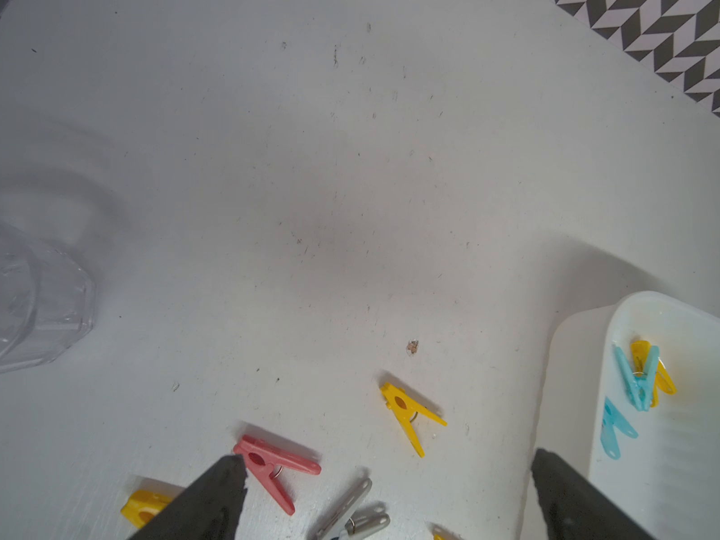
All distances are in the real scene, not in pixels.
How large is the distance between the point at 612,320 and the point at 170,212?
32.5 centimetres

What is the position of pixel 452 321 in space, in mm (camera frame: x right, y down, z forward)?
(77, 41, 252)

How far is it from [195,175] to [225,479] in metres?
0.20

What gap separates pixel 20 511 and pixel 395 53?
404 millimetres

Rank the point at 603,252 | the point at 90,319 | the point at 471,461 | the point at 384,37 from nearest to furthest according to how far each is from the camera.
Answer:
the point at 90,319
the point at 471,461
the point at 384,37
the point at 603,252

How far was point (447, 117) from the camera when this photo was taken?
0.939 ft

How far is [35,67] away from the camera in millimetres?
204

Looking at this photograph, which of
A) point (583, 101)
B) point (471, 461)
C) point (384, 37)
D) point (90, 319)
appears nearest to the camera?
point (90, 319)

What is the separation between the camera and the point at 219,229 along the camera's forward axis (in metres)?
0.22

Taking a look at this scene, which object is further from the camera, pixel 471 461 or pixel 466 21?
pixel 466 21

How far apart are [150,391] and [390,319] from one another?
6.68 inches

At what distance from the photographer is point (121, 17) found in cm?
22.4

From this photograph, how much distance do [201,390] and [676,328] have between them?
37.5 centimetres

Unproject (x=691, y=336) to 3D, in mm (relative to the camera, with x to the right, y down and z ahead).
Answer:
(278, 52, 253)

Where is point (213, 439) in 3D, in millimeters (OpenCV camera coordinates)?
(-96, 105, 196)

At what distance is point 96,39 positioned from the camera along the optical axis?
21.7 centimetres

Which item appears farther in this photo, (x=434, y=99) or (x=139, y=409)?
(x=434, y=99)

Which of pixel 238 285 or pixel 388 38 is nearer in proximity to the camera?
pixel 238 285

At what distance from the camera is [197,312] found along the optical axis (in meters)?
0.20

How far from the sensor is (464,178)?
0.918 feet

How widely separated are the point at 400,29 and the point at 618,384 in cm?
37.5

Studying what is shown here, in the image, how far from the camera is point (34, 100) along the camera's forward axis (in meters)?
0.20

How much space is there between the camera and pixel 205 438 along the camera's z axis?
0.20 m
